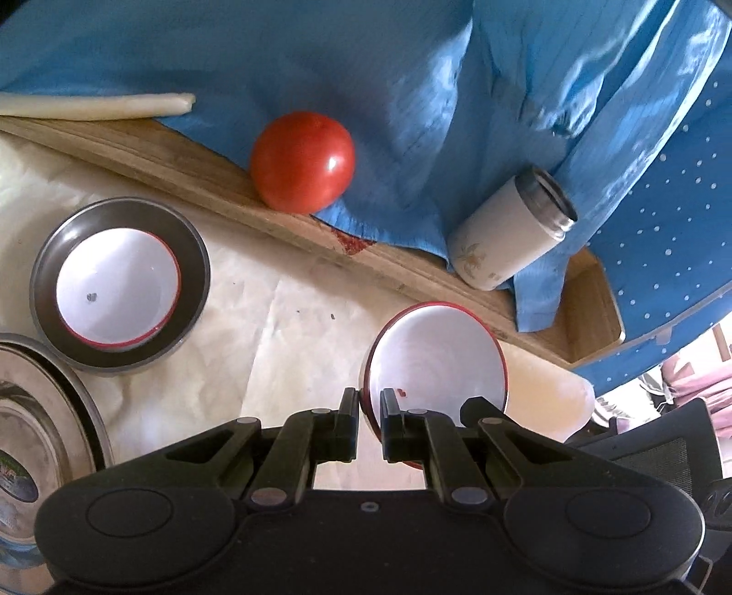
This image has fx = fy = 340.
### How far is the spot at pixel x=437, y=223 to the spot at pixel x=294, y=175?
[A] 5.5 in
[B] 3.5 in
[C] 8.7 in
[A]

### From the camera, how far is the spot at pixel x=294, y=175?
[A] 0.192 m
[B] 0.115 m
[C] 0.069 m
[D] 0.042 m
[A]

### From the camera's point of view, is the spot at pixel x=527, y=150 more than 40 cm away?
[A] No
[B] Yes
[A]

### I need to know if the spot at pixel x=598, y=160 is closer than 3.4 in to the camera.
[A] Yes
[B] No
[B]

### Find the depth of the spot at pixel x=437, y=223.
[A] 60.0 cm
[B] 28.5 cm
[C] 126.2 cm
[B]

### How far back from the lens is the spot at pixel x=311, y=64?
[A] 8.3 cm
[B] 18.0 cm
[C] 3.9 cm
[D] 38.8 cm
[B]

